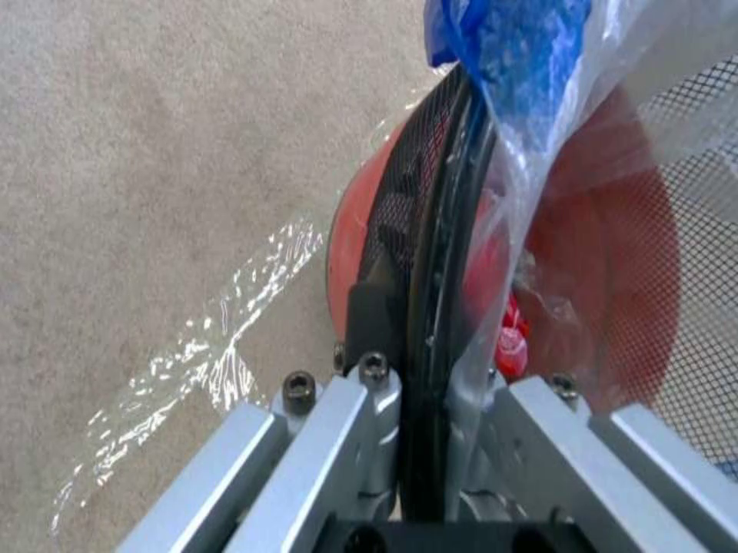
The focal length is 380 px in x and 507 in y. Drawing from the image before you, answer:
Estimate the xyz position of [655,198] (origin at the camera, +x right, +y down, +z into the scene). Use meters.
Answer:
(0.157, -0.032, 0.204)

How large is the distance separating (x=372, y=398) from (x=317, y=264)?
0.358 meters

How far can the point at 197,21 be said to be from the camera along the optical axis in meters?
0.458

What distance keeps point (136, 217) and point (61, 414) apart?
0.157m

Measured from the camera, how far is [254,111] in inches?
17.93

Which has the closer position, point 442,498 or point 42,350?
point 442,498

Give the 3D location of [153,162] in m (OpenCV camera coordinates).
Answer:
(-0.237, -0.095, 0.413)

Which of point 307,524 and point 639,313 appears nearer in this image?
point 307,524

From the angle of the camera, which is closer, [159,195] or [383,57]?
[159,195]

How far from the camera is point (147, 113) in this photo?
42.1 cm

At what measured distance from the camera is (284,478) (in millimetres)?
66

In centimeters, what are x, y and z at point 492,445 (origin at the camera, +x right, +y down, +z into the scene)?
(3.0, 3.1, 9.1)

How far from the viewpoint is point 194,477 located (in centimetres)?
6.9

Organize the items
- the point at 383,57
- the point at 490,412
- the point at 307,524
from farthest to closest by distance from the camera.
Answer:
the point at 383,57 > the point at 490,412 > the point at 307,524

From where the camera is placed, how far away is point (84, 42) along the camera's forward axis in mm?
415

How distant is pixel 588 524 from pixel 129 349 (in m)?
0.416

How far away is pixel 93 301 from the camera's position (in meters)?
0.372

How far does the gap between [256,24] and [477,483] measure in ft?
1.656

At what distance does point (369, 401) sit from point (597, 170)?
0.200m

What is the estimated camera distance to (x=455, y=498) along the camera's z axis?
0.098 m

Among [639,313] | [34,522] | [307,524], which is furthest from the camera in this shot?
[34,522]

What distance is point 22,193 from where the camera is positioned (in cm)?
37.1
